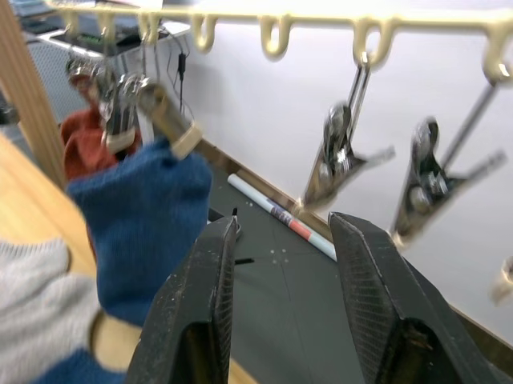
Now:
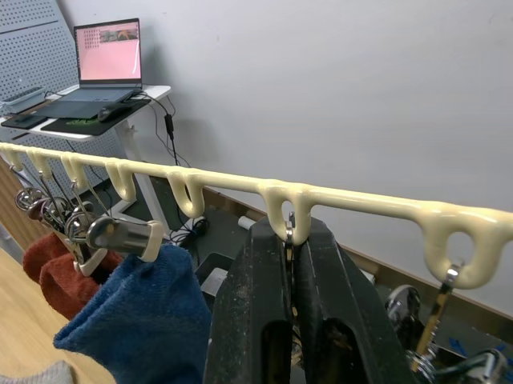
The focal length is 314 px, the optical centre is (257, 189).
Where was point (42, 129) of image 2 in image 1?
[51, 38]
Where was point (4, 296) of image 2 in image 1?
[5, 178]
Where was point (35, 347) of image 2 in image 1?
[34, 224]
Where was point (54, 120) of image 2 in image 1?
[66, 32]
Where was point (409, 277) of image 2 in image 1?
hidden
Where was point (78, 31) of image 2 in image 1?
out of view
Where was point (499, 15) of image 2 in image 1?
out of view
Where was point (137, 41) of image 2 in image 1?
out of view
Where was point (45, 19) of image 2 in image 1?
out of view
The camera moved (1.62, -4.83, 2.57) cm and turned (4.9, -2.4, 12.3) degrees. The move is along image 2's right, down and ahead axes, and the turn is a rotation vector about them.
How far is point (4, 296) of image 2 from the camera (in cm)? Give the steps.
In image 1: (5, 178)
Lens distortion: small
Without the rotation = (5, 178) rotated by (-4.9, 2.4, -12.3) degrees = (30, 256)
Parallax in y = 256 - 296 = -40 px
Pixels from centre = 256 - 189 = 67 px
Depth = (focal length * move down - pixels from centre * move ahead) / parallax = (314 * (-4.83) - 67 * 2.57) / (-40) = (-1516.62 - 172.19) / (-40) = -1688.81 / (-40) = 42.2 cm
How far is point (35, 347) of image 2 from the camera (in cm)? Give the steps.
In image 1: (34, 224)
Lens distortion: small
Without the rotation = (34, 224) rotated by (-4.9, 2.4, -12.3) degrees = (64, 295)
Parallax in y = 295 - 347 = -52 px
Pixels from centre = 295 - 189 = 106 px
Depth = (focal length * move down - pixels from centre * move ahead) / parallax = (314 * (-4.83) - 106 * 2.57) / (-52) = (-1516.62 - 272.42) / (-52) = -1789.04 / (-52) = 34.4 cm
